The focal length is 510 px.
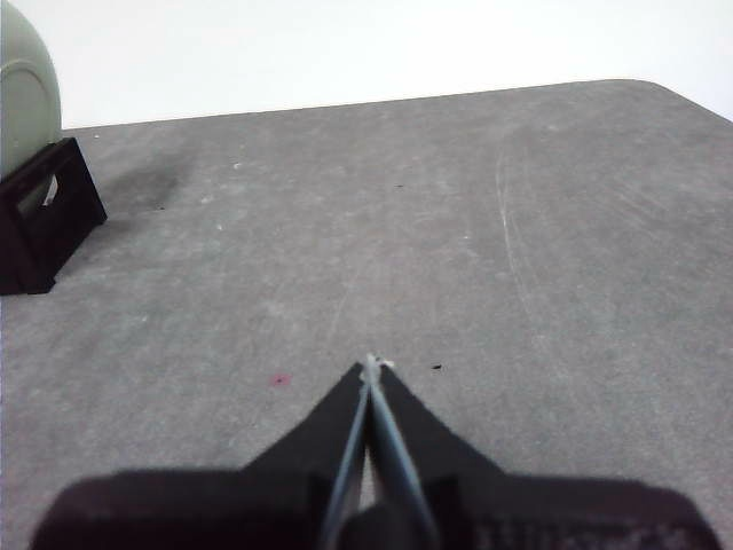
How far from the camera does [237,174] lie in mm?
546

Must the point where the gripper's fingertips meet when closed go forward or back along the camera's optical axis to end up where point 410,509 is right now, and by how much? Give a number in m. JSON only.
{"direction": "back", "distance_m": 0.053}

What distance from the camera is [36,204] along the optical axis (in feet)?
1.27

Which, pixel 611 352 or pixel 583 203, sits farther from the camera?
pixel 583 203

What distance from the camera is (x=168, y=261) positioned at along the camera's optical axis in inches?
16.09

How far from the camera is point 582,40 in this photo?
693 millimetres

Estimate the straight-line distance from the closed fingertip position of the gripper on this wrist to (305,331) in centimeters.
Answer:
19.9

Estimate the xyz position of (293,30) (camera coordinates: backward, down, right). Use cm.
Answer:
(-67.2, -31.5, -10.6)

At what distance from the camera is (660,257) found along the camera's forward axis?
1.200 ft

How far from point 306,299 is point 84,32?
555 millimetres

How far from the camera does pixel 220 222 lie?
0.46 metres

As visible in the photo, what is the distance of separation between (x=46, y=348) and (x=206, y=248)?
0.14 m

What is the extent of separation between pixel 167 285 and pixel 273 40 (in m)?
0.43

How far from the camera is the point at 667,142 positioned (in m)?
0.53

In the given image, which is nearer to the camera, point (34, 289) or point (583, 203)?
point (34, 289)

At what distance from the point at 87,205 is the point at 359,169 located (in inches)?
10.02

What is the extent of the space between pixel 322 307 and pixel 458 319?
9.1 centimetres

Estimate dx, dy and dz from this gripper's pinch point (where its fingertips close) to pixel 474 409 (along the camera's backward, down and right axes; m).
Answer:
(-0.132, 0.044, 0.051)

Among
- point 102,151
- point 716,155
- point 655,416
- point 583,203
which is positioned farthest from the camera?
point 102,151

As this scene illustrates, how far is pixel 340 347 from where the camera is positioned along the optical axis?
1.026ft

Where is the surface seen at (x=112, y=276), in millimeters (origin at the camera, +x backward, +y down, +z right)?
(-396, 3, -201)

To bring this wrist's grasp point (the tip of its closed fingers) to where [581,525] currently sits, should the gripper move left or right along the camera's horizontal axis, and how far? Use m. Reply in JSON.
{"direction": "right", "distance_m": 0.021}

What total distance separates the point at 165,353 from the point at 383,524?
0.839ft

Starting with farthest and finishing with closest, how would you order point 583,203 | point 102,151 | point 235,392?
1. point 102,151
2. point 583,203
3. point 235,392

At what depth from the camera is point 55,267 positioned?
406 millimetres

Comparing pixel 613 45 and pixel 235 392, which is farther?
pixel 613 45

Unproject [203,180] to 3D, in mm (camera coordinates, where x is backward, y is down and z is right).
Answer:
(-540, -97, -180)
